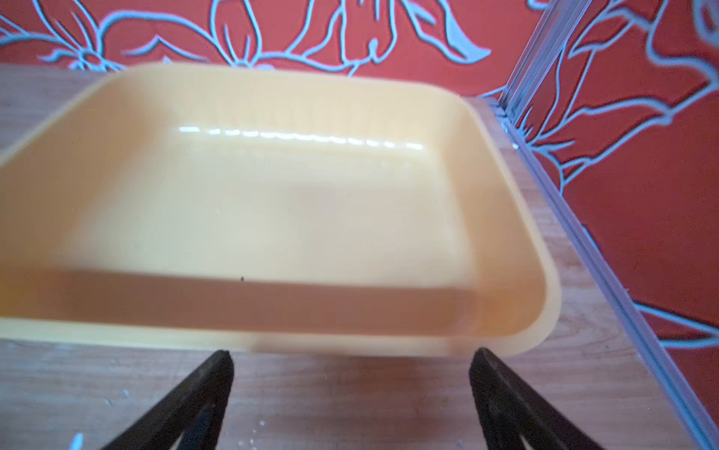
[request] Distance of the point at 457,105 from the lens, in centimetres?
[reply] 26.1 centimetres.
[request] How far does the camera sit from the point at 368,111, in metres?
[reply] 0.281 metres.
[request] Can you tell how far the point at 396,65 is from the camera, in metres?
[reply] 0.408 metres.
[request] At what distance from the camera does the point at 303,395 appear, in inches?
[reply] 6.4 inches.
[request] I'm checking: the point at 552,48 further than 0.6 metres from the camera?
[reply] No.
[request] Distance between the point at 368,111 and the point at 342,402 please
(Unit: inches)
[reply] 10.0 inches.
